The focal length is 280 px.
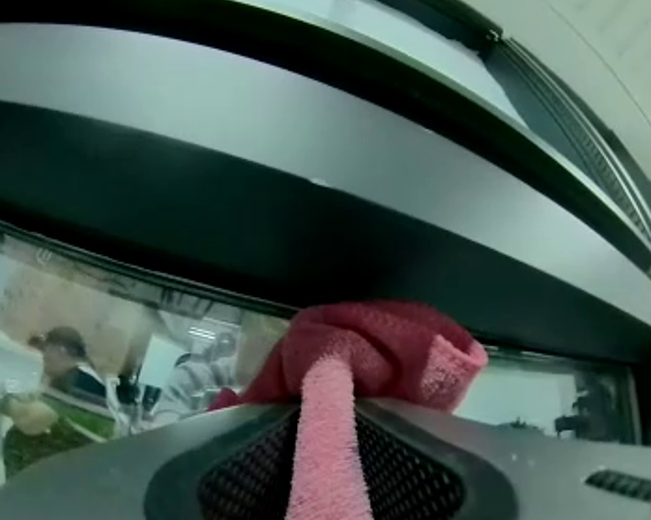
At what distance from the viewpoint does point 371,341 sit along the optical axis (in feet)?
0.341

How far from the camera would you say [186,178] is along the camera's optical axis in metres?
0.073

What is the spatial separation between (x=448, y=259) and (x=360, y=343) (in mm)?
44

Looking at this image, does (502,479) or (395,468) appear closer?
(502,479)

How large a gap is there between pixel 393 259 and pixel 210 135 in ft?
0.225

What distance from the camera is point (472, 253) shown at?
0.089 metres

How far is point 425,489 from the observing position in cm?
5.6

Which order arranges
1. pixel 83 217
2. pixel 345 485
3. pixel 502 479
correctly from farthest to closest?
pixel 83 217 → pixel 345 485 → pixel 502 479

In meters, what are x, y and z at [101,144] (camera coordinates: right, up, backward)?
(-0.063, 0.033, -0.064)

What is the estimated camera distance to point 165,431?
0.065 m

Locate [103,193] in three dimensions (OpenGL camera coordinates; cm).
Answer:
(-7.6, 2.3, -8.1)

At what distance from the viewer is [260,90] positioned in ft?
0.256

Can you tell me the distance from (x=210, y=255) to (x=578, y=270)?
6.33 inches

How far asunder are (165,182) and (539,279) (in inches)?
5.43

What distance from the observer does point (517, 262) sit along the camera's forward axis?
91 mm

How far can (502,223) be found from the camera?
3.66 inches

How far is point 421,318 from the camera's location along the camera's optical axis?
104mm

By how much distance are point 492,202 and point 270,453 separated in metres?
0.113

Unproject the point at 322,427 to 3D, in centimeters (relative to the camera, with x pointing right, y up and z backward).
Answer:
(-0.1, -5.3, -8.1)

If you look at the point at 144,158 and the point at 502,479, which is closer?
the point at 502,479

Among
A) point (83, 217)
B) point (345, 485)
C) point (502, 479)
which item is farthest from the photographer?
point (83, 217)

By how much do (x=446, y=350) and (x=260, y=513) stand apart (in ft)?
0.274
